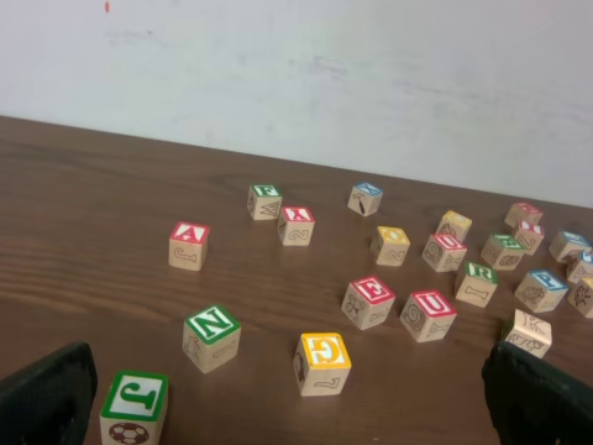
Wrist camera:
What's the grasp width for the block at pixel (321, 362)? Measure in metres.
Around 0.039 m across.

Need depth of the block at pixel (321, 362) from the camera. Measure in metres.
0.266 m, roughly.

